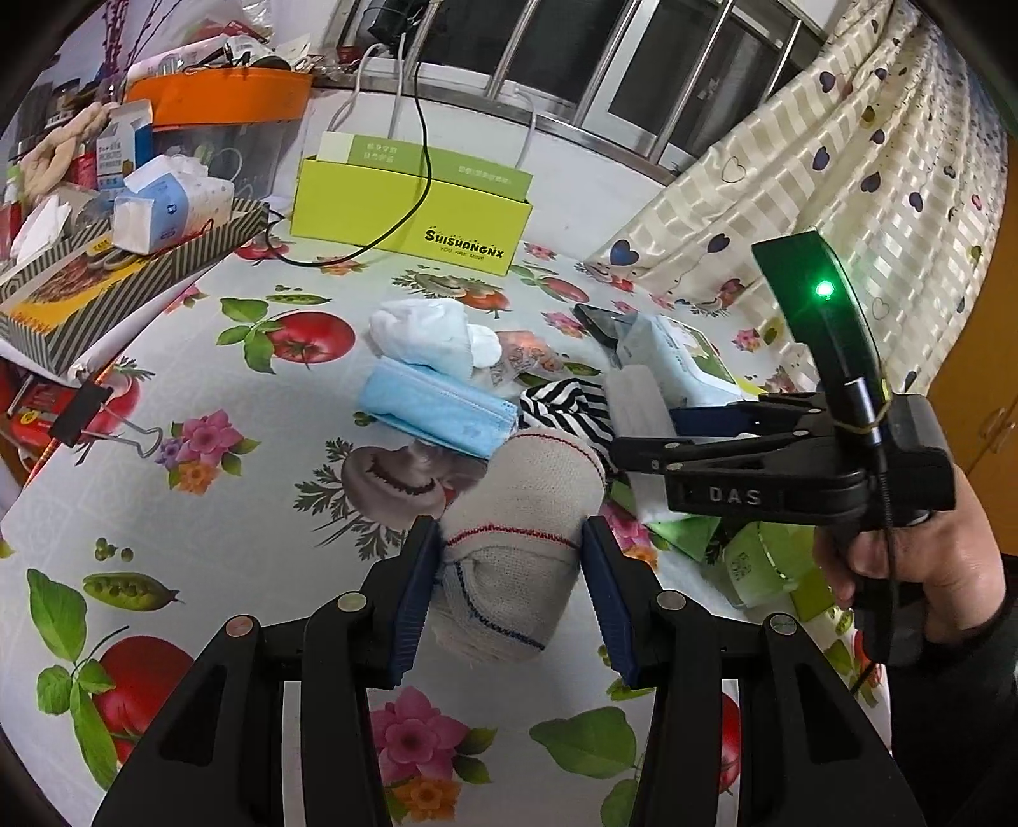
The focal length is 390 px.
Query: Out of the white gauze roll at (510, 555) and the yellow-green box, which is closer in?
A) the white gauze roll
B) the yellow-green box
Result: A)
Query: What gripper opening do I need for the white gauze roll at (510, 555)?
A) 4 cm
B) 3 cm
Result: A)
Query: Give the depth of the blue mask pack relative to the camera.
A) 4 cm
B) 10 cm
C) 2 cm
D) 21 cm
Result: D)
